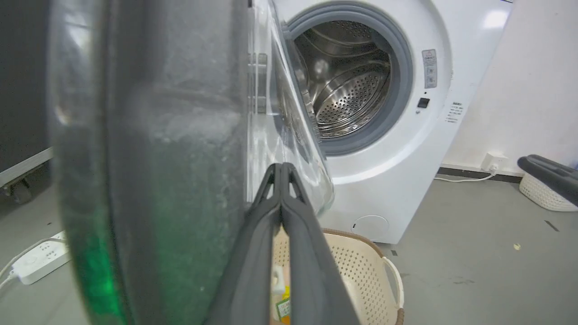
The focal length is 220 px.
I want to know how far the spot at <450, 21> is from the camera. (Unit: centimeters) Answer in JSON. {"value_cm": 39.5}
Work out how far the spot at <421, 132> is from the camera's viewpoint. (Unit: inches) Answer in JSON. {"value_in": 20.5}
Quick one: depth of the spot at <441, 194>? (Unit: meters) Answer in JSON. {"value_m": 1.013}
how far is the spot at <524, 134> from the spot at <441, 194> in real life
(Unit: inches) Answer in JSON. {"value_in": 20.7}
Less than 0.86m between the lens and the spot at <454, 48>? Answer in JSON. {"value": true}
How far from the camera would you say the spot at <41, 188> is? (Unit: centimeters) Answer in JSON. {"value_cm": 81.4}
